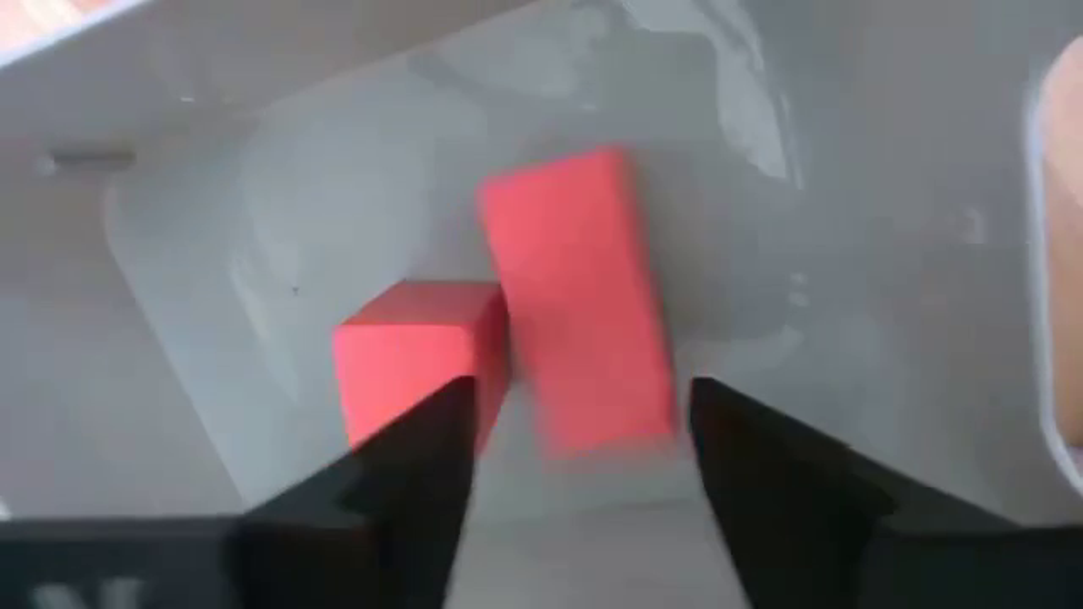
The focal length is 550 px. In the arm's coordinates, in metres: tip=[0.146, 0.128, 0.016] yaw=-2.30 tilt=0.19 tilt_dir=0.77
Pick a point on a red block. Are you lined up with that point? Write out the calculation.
Red block: at (559, 208)
Going straight down, the gripper lands at: (592, 390)
Error right in the image ≈ -0.008 m
Error up in the image ≈ 0.036 m
Image right, in the arm's axes = (cos(yaw), sin(yaw)) = (cos(-2.30), sin(-2.30)) = (-0.666, -0.746)
Image up, in the arm's axes = (-sin(yaw), cos(yaw)) = (0.746, -0.666)
Move = error right × image right + error up × image up = -0.008 × (-0.666, -0.746) + 0.036 × (0.746, -0.666) = (0.032, -0.018) m
New position = tip + move = (0.146, 0.128) + (0.032, -0.018) = (0.178, 0.110) m
Length of the move = √(0.032² + (-0.018)²) = 0.037 m
Lined up (within 0.02 m)? 0.037 ≥ 0.02, so no
